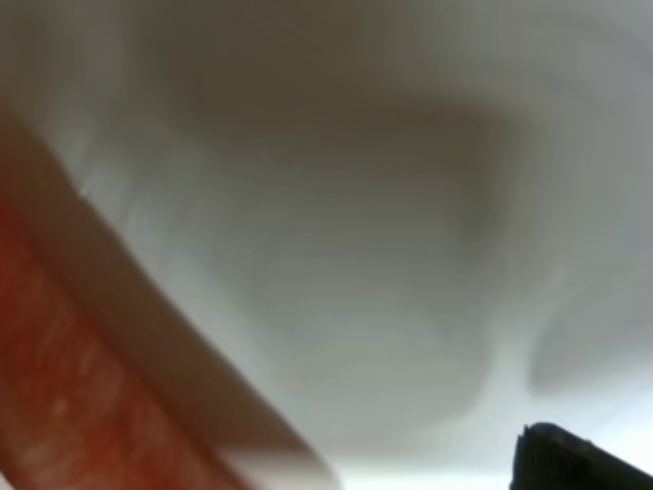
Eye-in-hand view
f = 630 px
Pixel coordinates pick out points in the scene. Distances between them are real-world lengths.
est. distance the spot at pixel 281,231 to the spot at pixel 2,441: 4.9 cm.
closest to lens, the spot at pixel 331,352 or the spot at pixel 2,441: The spot at pixel 2,441.
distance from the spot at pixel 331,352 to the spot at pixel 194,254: 3.0 cm.
